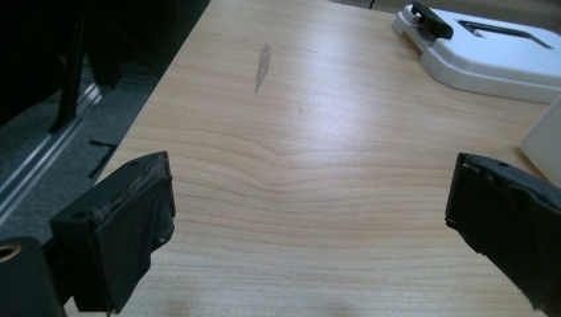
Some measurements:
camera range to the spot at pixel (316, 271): 5.1 in
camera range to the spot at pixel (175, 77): 8.8 in
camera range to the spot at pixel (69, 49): 41.3 in
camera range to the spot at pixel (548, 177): 8.0 in
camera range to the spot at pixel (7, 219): 31.2 in
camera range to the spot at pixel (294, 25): 13.8 in
